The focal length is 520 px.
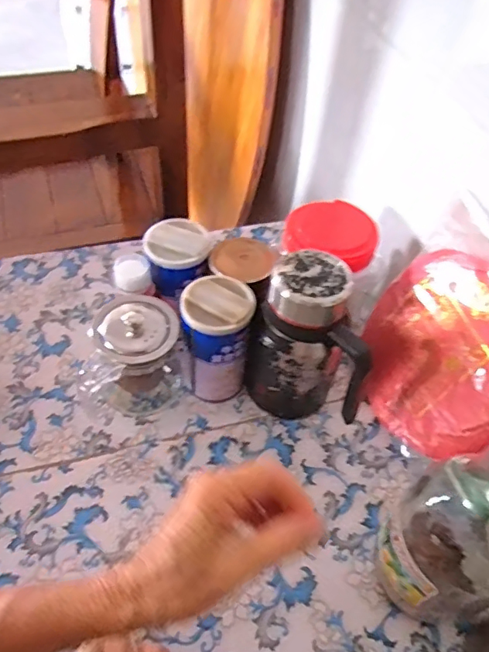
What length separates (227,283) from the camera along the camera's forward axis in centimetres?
47.9

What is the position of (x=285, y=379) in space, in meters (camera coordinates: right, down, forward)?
(0.038, 0.049, 0.484)

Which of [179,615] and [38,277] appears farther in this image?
[38,277]

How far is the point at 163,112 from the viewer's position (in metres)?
0.711

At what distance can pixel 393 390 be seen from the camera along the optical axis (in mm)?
517

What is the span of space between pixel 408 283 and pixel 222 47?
0.617 m

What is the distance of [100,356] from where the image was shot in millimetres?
463

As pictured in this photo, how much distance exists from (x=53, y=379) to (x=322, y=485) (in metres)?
0.294

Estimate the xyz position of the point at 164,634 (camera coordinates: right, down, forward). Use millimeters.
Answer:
(-62, 238, 403)

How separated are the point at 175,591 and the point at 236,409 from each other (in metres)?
0.275

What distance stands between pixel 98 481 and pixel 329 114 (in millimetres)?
530

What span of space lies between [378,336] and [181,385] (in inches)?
8.23

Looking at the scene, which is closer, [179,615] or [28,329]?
[179,615]

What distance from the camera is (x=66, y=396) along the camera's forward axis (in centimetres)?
53.6

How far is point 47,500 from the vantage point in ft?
1.529

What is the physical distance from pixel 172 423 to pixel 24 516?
15.4 centimetres

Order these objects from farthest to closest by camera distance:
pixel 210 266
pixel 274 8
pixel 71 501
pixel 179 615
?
pixel 274 8 > pixel 210 266 > pixel 71 501 > pixel 179 615

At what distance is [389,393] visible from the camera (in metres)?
0.524

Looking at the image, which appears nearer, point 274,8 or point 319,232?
point 319,232

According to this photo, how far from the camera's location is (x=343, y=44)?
62.5cm

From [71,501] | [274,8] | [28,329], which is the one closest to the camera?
[71,501]

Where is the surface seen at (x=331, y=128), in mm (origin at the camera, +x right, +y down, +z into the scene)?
(115, -261, 691)

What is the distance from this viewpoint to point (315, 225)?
542 mm
